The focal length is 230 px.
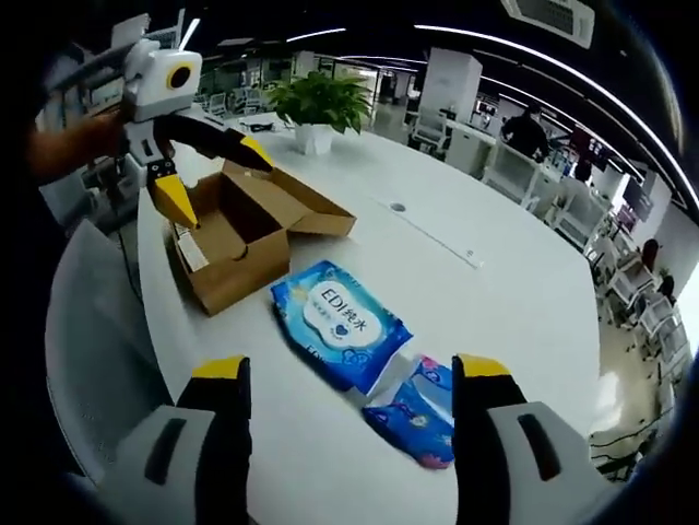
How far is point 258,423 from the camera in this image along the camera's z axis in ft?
0.667

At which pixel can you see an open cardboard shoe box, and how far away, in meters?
(235,235), 0.427 meters

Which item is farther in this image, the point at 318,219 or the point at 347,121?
the point at 347,121

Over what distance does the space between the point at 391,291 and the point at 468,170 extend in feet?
10.018

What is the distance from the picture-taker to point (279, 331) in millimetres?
299

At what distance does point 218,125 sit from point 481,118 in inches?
235.81

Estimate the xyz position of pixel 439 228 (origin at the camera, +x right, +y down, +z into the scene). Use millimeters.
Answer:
(220, -76, 536)

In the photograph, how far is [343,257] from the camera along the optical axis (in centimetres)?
42.1

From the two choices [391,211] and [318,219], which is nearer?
[318,219]

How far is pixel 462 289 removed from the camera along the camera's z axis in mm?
397

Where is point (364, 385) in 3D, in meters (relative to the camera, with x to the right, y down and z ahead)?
(0.015, 0.140, 0.228)

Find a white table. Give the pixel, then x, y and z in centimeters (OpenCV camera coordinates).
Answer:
(492, 294), at (28.2, 7.1, 39.3)

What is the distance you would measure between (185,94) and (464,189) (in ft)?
2.816

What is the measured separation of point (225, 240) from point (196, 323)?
0.189 metres

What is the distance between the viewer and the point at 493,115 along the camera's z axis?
394.1 cm

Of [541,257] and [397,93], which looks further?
[397,93]

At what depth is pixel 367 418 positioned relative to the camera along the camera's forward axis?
0.225 metres

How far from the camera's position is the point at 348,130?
1.178 meters

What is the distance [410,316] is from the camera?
0.343 meters
